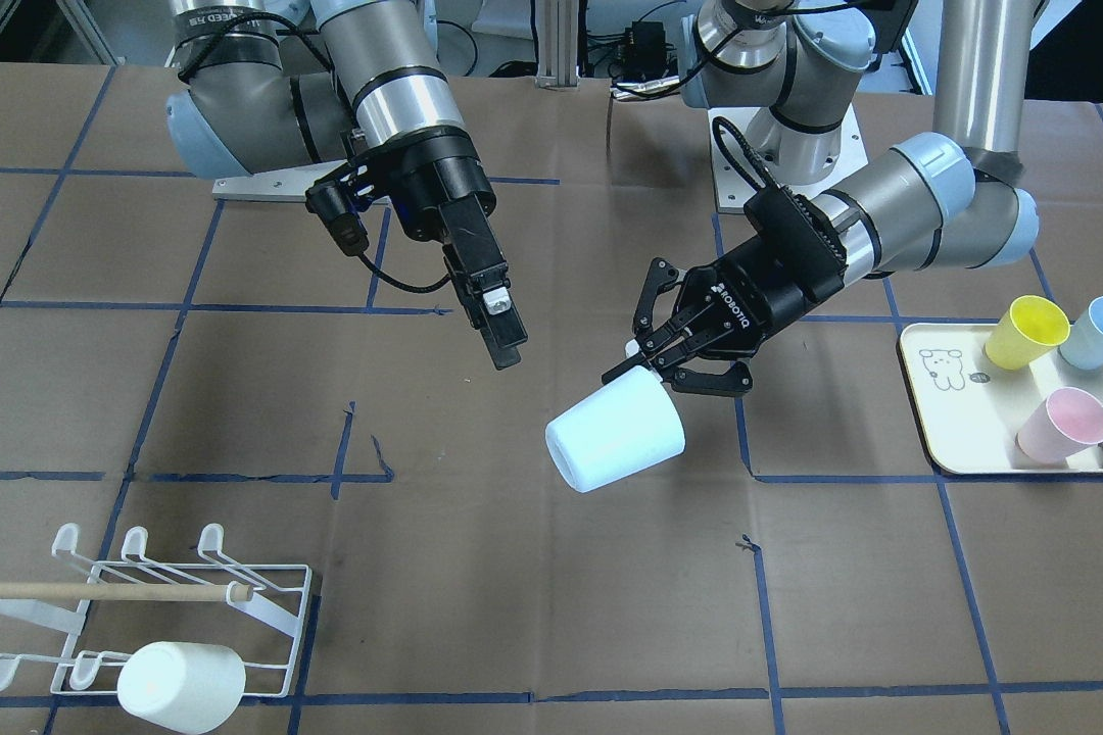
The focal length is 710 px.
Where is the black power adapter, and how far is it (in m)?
(649, 53), 2.218 m
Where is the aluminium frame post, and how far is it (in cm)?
(558, 20), 109.3 cm
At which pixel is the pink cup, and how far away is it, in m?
(1071, 421), 0.880 m
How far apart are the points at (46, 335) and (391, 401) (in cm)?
45.8
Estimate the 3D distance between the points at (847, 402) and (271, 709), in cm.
74.6
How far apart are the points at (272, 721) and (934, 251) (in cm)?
78.8
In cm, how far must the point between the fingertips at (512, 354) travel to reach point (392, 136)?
18.1
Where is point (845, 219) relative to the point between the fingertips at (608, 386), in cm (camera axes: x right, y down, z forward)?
17.5, -12.3, -2.2
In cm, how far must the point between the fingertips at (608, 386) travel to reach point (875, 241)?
23.3
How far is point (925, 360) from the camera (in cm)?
95.4
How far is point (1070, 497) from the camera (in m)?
0.873
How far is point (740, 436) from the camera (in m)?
0.894
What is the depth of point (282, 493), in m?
0.828
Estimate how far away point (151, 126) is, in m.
1.108
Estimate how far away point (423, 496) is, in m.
0.835
